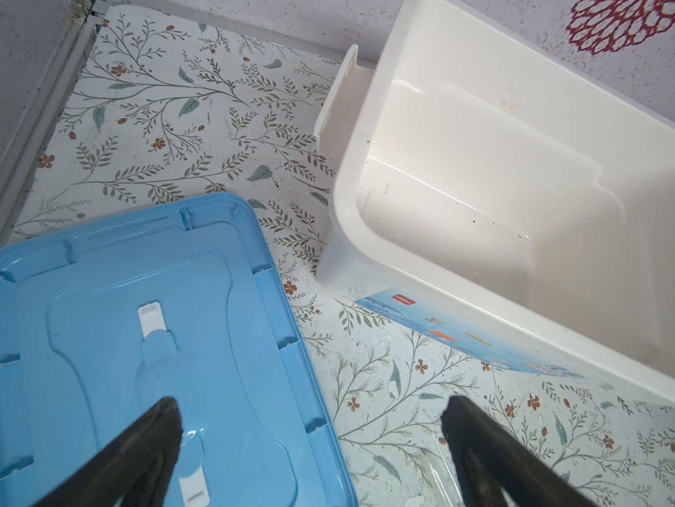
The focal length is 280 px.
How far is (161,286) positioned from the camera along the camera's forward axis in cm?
26.2

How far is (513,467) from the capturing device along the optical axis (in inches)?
2.62

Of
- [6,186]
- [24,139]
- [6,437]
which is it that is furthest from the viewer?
[24,139]

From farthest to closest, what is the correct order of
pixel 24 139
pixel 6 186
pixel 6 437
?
pixel 24 139 → pixel 6 186 → pixel 6 437

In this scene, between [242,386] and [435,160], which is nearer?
[242,386]

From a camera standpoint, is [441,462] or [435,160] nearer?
[441,462]

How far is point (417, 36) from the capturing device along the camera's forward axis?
0.249 m

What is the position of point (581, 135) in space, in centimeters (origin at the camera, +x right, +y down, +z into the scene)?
(23.7, -10.8, 29.5)

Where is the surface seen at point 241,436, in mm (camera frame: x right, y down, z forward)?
(-86, 151, 245)

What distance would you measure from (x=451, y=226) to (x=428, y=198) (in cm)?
4.6

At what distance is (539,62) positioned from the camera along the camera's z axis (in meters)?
0.258

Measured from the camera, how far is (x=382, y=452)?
0.927 feet

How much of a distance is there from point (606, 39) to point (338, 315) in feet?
1.867

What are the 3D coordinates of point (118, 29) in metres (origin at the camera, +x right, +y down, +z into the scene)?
(-0.279, -0.267, 0.338)

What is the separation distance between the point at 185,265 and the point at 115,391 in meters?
0.115

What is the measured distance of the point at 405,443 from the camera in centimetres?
29.1

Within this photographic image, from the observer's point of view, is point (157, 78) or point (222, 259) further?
point (157, 78)

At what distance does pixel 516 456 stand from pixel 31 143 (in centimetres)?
47.1

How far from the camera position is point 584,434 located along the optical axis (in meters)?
0.356

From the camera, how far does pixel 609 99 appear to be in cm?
26.8

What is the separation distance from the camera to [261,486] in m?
0.240

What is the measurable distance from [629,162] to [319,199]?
0.317 metres

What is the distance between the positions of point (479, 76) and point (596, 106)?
4.14 inches
